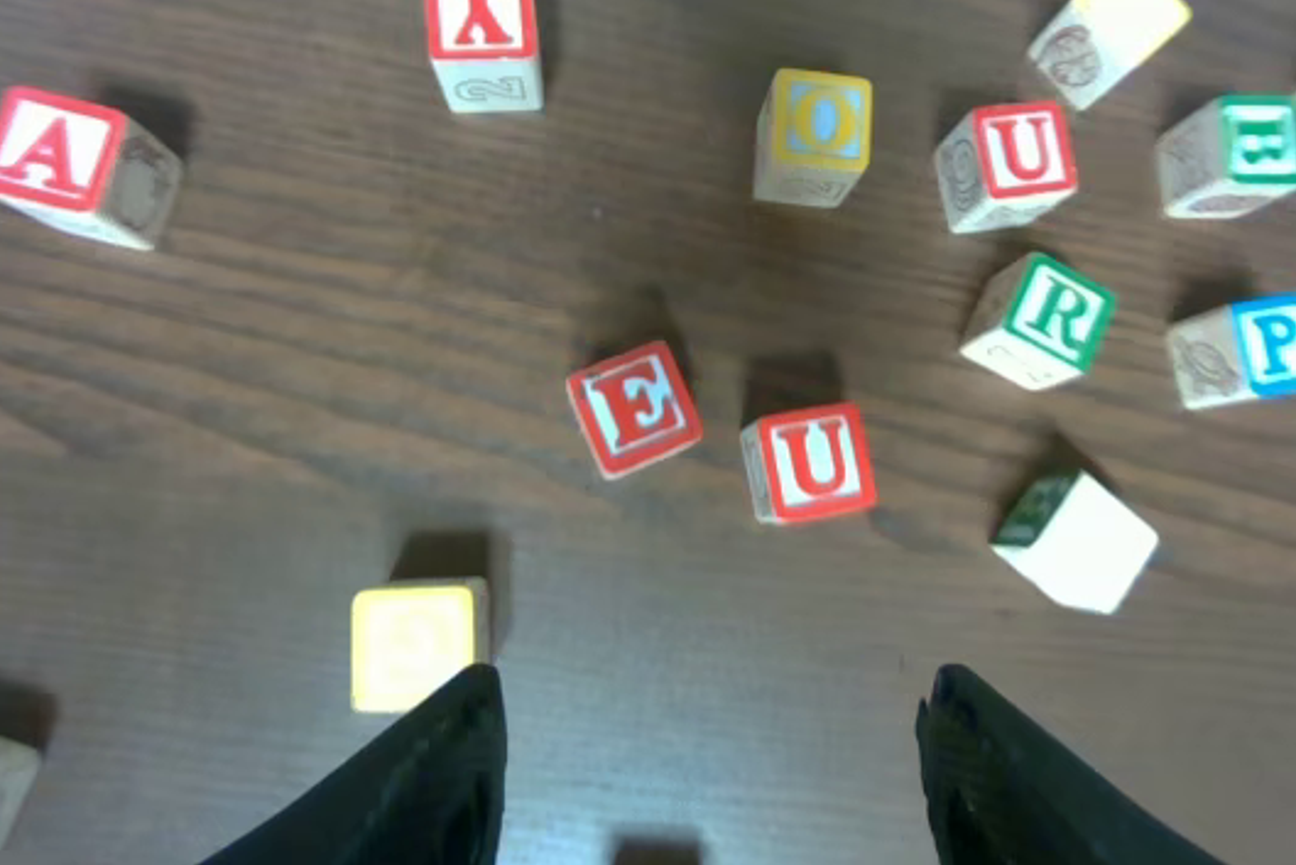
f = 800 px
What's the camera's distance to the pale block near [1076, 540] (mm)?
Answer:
I'd say 227 millimeters.
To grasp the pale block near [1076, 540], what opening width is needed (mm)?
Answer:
About 39 millimeters, judging by the image.
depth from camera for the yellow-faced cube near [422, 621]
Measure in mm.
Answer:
Looks like 207 millimeters.
